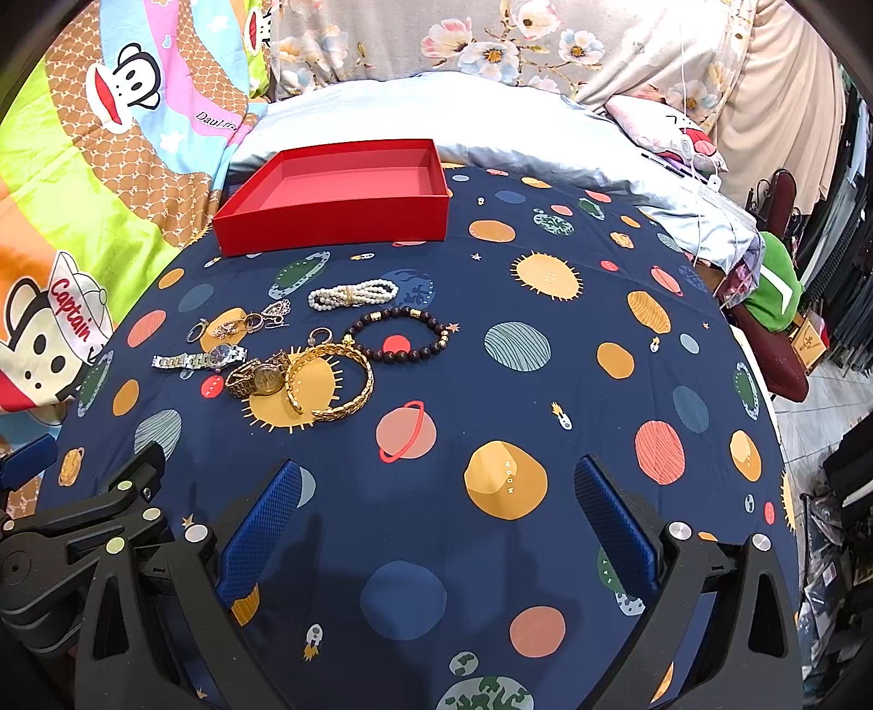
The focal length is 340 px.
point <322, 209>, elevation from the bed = 0.042m
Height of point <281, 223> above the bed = 0.032m
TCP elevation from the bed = 0.053m
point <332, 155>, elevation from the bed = 0.028m
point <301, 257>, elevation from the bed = 0.000m
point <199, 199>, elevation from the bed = 0.016m
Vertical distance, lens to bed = 0.178m
